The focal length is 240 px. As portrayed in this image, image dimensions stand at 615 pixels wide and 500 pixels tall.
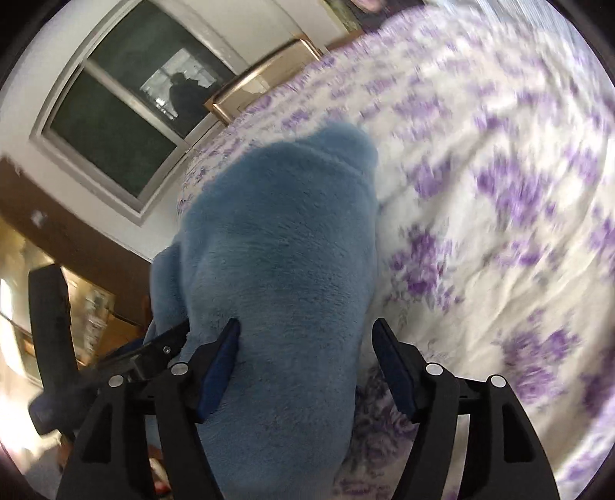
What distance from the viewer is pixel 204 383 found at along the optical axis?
2.48 inches

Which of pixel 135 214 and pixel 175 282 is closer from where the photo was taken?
pixel 175 282

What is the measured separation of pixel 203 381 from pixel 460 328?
124 millimetres

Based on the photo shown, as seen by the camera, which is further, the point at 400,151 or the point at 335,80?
the point at 335,80

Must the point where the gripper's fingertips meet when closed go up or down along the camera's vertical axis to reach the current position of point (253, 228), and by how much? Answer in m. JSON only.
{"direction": "up", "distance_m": 0.052}

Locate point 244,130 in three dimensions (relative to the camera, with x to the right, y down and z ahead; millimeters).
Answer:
(-145, -297, 461)

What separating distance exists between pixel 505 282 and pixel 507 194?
2.58 inches

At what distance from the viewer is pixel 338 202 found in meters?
0.106

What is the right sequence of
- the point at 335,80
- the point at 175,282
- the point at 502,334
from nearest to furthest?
1. the point at 502,334
2. the point at 175,282
3. the point at 335,80

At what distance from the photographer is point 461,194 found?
0.462ft

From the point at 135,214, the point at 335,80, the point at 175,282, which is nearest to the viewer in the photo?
the point at 175,282

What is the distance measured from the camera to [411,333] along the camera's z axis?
4.81 inches

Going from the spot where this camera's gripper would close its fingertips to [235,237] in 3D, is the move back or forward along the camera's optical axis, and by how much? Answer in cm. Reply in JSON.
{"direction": "back", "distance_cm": 2.3}

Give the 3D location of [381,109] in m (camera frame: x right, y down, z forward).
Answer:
(0.090, -0.191, 0.241)

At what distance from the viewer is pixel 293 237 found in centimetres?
10.0

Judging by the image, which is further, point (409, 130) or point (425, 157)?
point (409, 130)

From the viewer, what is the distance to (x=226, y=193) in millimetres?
116

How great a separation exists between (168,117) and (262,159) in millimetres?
1352

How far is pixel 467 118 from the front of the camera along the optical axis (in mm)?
163

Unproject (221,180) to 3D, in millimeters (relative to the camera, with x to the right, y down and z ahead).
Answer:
(-48, -45, 119)

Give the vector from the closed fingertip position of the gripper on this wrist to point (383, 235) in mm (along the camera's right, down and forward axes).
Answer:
(53, -55, 36)

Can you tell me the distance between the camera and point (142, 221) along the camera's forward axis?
1.216 metres

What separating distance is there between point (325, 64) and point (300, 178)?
543 mm

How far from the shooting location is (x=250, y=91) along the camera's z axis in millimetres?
923

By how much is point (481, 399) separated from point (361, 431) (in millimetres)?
78

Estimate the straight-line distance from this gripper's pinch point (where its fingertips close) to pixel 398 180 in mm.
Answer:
137

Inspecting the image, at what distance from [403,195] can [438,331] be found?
0.352 feet
